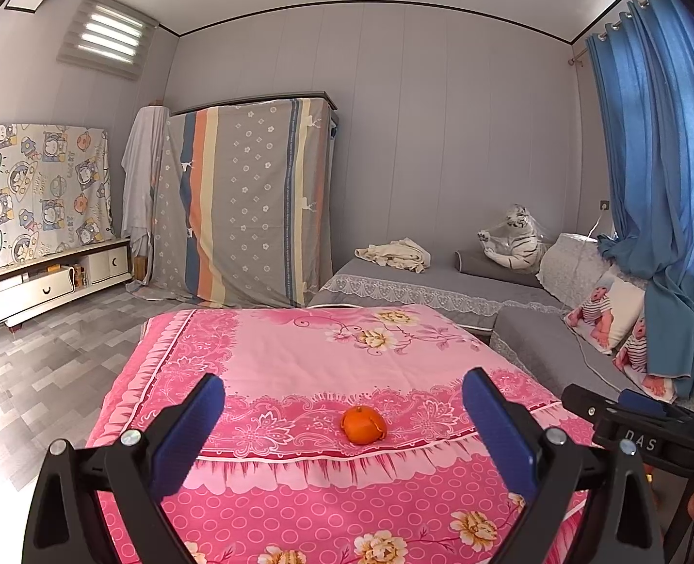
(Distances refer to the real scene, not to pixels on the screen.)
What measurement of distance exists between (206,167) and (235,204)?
16.97 inches

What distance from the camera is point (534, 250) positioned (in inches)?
79.44

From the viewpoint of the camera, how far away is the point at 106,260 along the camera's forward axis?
6.908ft

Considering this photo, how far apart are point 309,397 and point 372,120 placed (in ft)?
7.839

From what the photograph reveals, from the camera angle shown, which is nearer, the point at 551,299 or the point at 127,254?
the point at 551,299

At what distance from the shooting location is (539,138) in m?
1.992

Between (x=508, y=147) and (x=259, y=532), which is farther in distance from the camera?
(x=508, y=147)

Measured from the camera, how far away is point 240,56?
2.248m

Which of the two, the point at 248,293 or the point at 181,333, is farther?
the point at 248,293

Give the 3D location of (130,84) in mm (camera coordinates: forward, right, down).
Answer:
(1932, -2204, -2059)

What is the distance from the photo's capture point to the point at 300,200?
2008mm

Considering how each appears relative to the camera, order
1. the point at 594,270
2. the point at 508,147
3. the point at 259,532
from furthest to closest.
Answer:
the point at 508,147, the point at 594,270, the point at 259,532

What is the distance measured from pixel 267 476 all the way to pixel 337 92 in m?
2.699

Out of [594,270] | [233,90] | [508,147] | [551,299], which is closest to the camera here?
[594,270]

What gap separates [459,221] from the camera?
2295 millimetres

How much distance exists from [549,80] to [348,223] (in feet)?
7.940

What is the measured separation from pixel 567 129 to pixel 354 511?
307.8cm

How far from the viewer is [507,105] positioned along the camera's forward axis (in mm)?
1982

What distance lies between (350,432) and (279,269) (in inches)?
74.60

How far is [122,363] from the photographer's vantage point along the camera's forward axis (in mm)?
1236

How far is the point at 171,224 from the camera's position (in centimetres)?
223.9

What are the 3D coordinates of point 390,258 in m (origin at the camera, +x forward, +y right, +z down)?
(2.021, 0.297, -0.162)

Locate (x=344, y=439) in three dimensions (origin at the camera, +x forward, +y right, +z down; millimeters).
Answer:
(335, -3, 195)
